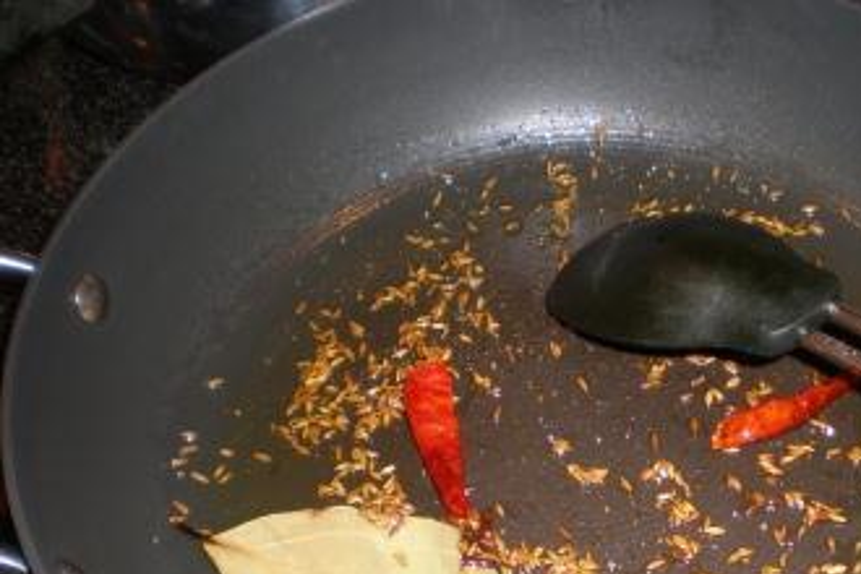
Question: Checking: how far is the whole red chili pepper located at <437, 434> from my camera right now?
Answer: 451 millimetres

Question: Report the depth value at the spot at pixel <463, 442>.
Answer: 454 millimetres

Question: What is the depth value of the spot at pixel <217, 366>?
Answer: 475 millimetres

